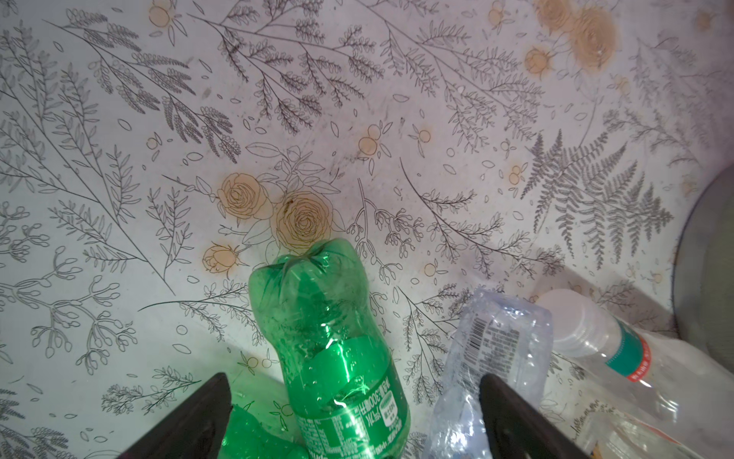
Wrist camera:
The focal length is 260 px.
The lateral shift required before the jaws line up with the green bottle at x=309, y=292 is 2.4 cm to the left.
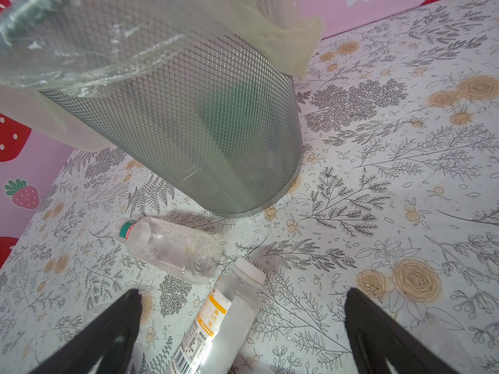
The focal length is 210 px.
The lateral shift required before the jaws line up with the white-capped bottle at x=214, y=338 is 3.0 cm to the left.
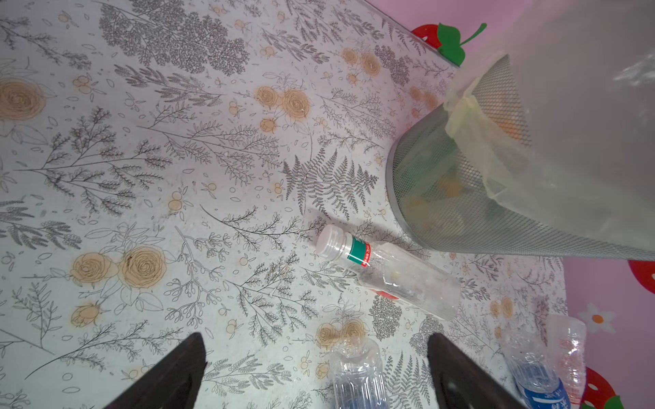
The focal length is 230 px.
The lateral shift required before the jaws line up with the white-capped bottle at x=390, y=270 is 8.5 cm to the right.
